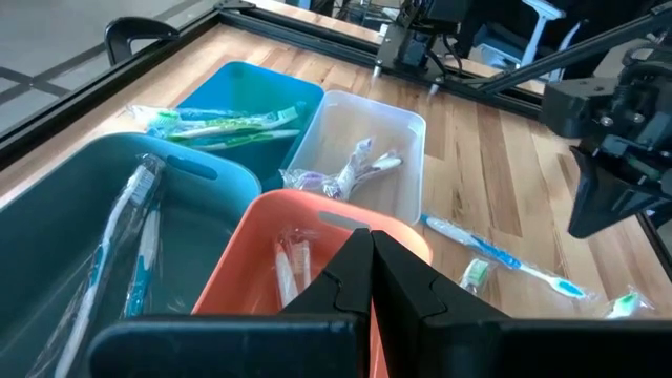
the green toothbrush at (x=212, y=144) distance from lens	35 centimetres.
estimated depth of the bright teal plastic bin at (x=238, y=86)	44 centimetres.
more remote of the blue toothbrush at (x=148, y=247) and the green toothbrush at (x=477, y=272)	The green toothbrush.
